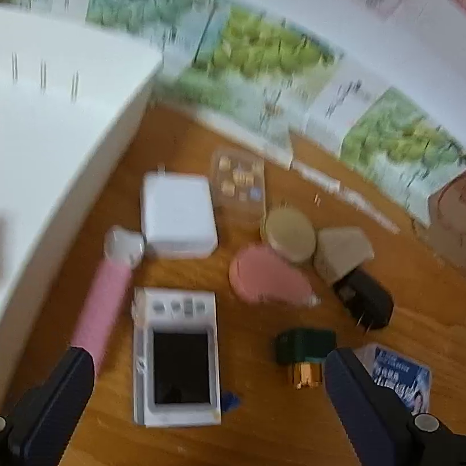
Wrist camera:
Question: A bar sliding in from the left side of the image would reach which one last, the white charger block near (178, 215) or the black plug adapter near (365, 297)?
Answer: the black plug adapter

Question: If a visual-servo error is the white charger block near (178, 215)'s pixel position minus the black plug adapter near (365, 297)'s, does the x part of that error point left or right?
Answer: left

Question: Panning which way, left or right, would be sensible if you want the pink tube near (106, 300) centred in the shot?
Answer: left

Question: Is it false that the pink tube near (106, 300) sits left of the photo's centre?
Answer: no

